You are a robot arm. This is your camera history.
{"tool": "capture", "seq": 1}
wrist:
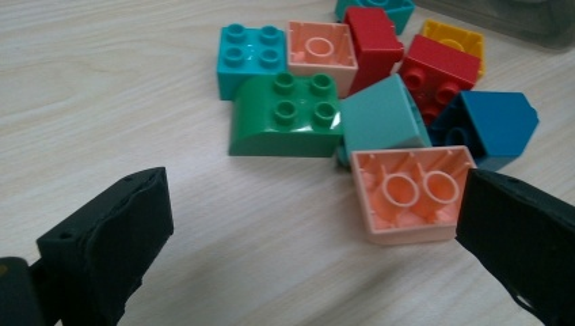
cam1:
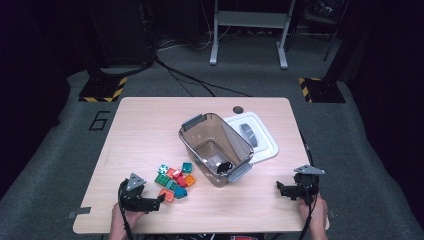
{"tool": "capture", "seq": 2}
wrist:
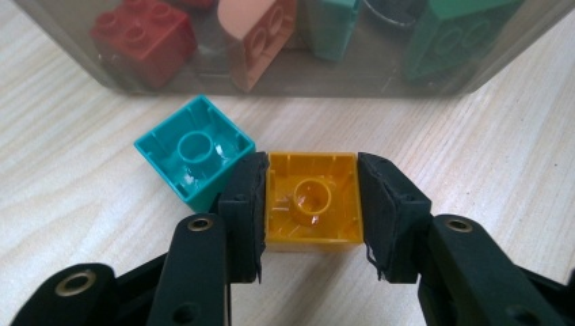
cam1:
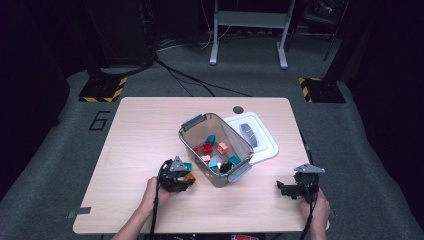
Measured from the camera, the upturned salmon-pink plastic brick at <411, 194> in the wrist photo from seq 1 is one hundred eight millimetres away.
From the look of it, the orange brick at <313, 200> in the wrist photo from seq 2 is ninety-five millimetres from the camera.
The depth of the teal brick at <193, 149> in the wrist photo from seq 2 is one hundred thirteen millimetres.
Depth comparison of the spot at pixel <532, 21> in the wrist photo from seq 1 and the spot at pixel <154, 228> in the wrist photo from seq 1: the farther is the spot at pixel <532, 21> in the wrist photo from seq 1.
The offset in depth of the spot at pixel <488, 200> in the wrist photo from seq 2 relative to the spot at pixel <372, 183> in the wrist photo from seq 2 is forty millimetres.
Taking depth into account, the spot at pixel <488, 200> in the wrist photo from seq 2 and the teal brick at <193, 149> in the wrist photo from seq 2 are one hundred twenty-two millimetres apart.
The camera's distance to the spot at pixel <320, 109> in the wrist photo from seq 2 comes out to one hundred forty-one millimetres.
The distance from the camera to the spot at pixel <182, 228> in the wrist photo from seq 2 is sixty-six millimetres.
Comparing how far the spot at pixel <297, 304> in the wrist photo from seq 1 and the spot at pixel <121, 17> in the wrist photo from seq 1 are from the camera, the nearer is the spot at pixel <297, 304> in the wrist photo from seq 1.
